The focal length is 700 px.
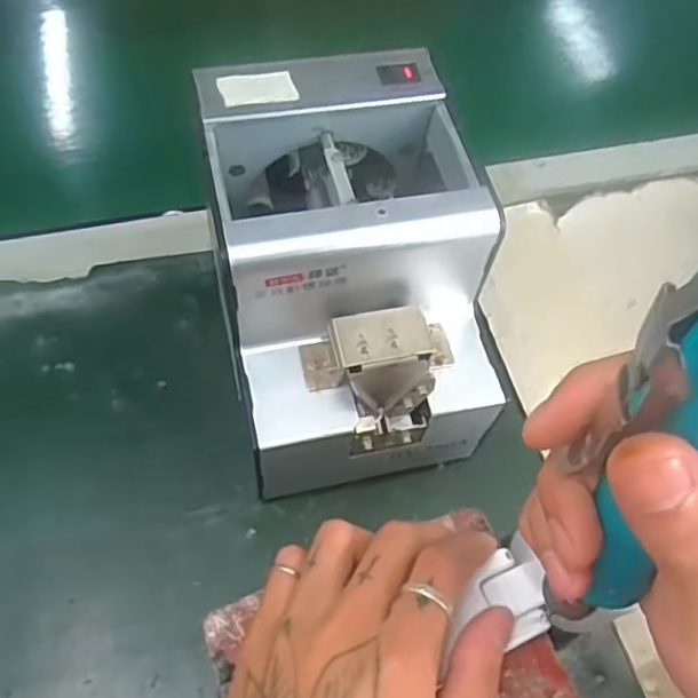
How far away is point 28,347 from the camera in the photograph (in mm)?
420

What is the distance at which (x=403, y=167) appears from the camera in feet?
1.27

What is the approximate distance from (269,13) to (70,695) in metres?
0.71

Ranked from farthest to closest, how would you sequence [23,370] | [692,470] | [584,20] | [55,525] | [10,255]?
[584,20]
[10,255]
[23,370]
[55,525]
[692,470]

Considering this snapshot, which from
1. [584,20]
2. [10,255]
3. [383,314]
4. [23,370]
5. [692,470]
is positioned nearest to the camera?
[692,470]

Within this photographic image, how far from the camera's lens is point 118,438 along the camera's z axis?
0.40 metres

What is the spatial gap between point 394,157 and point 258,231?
0.394 ft

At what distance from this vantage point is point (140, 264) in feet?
1.49

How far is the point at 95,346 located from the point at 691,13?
3.103 feet

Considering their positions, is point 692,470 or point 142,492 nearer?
point 692,470

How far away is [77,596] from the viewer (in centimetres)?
35.3

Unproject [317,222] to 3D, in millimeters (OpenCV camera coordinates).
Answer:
(-14, -54, 299)

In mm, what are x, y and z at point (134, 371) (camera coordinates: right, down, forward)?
(-130, 13, 421)

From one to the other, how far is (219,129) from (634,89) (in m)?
0.90

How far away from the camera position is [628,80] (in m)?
1.03

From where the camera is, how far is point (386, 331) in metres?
0.32

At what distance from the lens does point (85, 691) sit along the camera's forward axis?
33.1 cm

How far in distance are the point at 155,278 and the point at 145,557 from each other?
177 millimetres

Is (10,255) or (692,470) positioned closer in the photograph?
(692,470)

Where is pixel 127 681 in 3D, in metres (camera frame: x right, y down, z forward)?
(-0.107, 0.160, 0.335)

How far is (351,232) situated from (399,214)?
0.077 ft

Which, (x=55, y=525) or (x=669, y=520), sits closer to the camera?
(x=669, y=520)

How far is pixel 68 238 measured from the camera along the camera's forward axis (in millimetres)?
470
